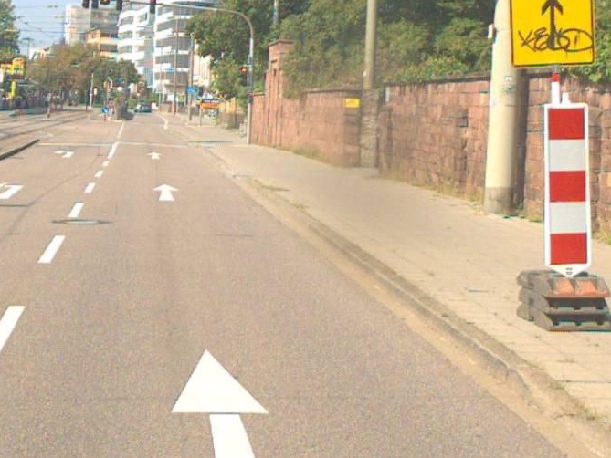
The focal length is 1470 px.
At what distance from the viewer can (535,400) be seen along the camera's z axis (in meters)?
7.86

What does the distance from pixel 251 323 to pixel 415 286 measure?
2.13 m

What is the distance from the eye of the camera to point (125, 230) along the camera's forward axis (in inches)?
713

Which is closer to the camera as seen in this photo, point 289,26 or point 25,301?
point 25,301

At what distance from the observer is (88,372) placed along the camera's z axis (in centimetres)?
835

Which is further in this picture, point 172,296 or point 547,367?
point 172,296

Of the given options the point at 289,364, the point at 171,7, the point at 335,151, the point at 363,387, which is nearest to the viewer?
the point at 363,387

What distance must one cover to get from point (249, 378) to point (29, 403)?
1.33 metres

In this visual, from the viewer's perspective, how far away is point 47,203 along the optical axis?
23.3 meters

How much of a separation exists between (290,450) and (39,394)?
1.76 m

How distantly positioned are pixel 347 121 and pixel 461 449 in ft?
101

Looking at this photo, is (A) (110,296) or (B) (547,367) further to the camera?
(A) (110,296)

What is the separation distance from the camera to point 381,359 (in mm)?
9141

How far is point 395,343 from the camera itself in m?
9.77

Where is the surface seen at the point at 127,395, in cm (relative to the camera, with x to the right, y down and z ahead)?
(-93, 83, 777)

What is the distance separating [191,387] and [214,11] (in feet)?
212

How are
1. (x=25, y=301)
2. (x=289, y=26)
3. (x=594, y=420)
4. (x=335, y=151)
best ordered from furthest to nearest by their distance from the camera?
(x=289, y=26) → (x=335, y=151) → (x=25, y=301) → (x=594, y=420)

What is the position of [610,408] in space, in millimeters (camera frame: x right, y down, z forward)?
(1487, 829, 7449)

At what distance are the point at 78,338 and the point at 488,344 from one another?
2.60 m

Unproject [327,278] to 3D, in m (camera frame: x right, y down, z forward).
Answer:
(0.19, 0.41, 13.23)

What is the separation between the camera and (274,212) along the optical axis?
21.9 m

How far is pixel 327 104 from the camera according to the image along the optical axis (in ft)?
135

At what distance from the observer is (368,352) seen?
9.25 metres
